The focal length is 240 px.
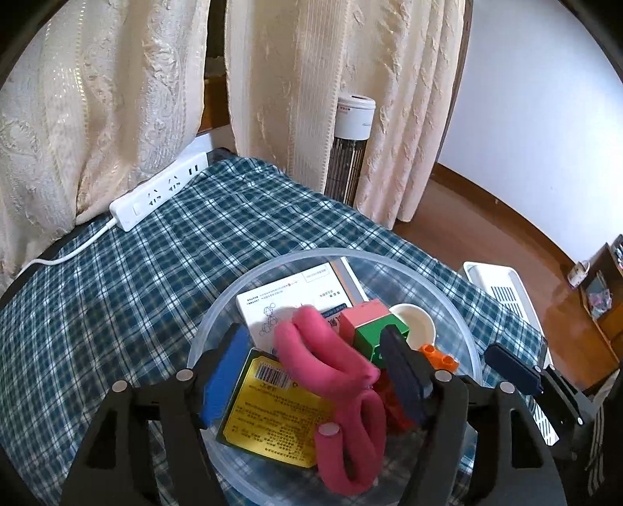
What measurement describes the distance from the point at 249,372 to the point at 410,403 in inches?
3.50

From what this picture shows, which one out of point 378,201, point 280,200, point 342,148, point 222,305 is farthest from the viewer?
point 378,201

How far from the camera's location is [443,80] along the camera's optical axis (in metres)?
0.76

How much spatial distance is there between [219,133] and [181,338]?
0.42 m

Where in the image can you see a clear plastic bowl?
(273, 264)

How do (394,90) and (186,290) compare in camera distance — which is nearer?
(186,290)

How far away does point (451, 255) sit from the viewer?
135.9 centimetres

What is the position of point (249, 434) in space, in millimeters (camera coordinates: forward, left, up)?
(107, 36, -97)

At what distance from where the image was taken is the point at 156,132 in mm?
219

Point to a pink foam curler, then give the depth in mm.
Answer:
(319, 350), 130 mm

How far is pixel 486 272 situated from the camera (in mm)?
444

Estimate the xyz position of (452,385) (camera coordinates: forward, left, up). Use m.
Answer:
(0.066, -0.049, -0.043)

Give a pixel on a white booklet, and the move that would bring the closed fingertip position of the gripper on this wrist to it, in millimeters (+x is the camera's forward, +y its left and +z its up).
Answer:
[288,296], offset (55, 18, 10)

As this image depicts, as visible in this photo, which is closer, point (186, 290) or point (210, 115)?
point (186, 290)

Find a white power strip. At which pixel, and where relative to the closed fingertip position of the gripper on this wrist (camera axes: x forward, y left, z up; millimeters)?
(160, 194), offset (167, 229, 138)

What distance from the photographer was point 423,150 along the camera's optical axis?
1049mm

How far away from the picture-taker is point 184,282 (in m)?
0.22

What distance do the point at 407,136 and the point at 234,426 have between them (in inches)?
45.10

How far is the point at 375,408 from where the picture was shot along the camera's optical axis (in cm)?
11.4

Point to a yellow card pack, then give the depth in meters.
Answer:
[273,413], 0.115 meters

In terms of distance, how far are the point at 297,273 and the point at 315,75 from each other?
0.37 m

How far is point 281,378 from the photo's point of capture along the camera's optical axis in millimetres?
125
